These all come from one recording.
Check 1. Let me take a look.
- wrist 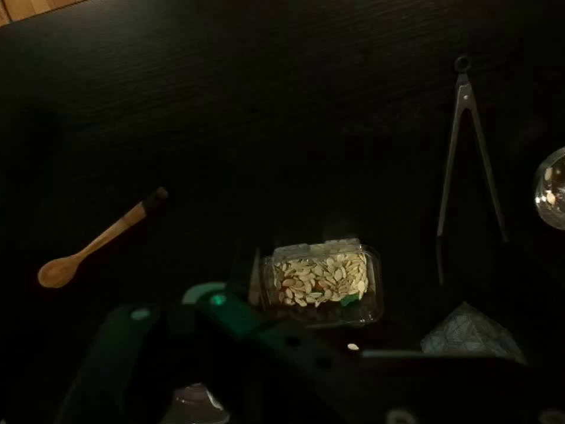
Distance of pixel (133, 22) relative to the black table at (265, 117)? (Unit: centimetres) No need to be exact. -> ~21 centimetres
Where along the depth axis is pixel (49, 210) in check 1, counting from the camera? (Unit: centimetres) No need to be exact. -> ~69 centimetres
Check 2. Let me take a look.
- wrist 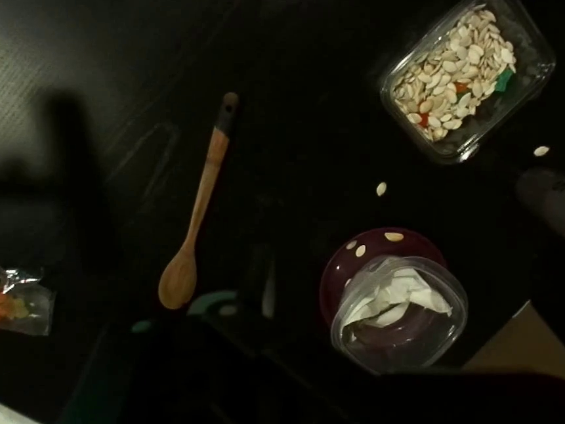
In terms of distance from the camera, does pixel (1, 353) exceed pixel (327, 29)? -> Yes
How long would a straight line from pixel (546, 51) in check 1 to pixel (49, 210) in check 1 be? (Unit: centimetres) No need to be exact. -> ~74 centimetres
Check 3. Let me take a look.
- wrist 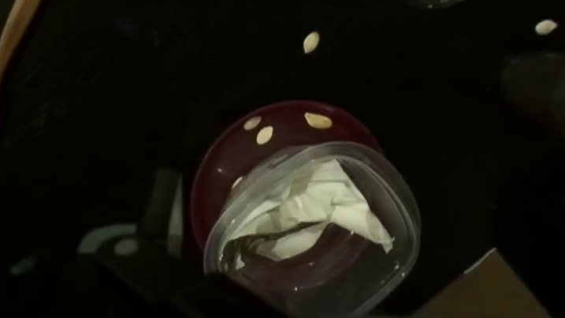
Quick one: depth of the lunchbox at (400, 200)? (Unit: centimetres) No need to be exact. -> ~47 centimetres
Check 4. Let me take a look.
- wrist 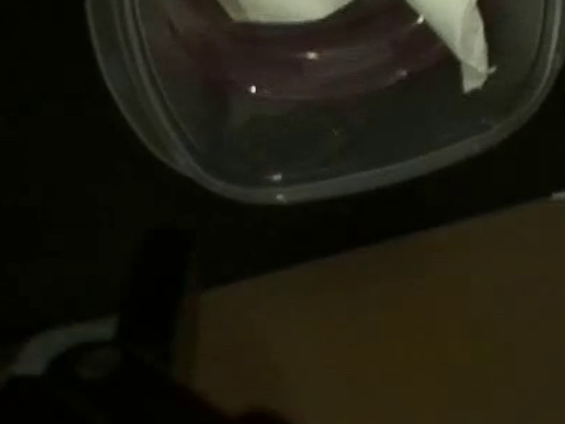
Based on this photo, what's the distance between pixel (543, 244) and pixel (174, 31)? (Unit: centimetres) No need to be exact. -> ~24 centimetres
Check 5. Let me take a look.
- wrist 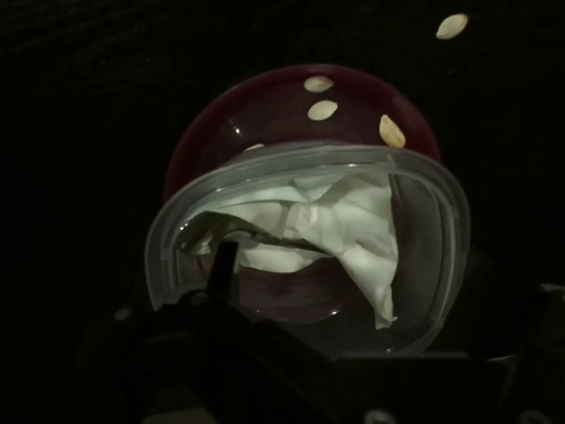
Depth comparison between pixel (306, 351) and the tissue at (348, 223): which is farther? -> The tissue at (348, 223)
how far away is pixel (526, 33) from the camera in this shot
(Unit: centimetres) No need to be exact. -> ~27 centimetres
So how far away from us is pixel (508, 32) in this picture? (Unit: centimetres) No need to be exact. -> ~27 centimetres
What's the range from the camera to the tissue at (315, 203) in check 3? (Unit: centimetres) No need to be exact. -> ~50 centimetres
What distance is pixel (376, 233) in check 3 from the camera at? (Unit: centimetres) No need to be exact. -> ~50 centimetres
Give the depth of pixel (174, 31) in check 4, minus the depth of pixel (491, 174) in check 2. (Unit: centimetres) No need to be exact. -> -26 centimetres
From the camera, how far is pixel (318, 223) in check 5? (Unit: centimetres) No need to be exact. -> ~27 centimetres
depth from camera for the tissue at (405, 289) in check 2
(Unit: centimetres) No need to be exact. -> ~63 centimetres
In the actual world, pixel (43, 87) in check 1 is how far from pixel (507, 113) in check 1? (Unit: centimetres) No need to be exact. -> ~63 centimetres
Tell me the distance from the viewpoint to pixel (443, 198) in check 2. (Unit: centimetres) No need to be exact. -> ~65 centimetres
